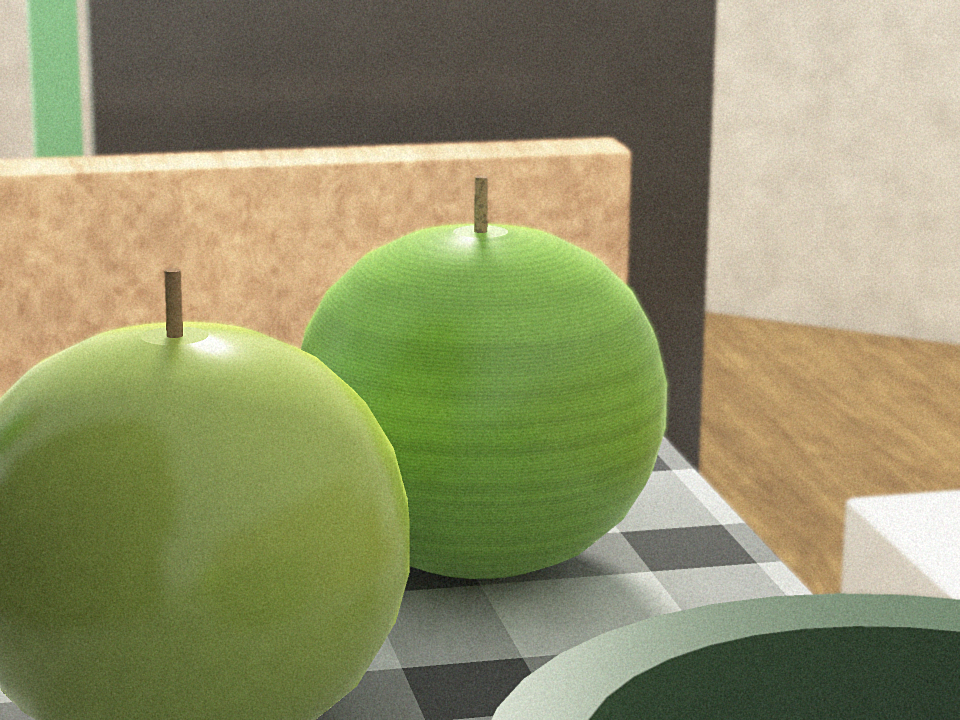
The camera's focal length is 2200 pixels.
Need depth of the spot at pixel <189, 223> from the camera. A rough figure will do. Around 162 cm.
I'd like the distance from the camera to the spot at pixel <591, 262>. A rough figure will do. It's about 40 cm away.
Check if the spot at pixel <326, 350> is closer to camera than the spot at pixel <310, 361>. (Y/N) N
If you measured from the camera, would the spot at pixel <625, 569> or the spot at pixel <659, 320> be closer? The spot at pixel <625, 569> is in front.
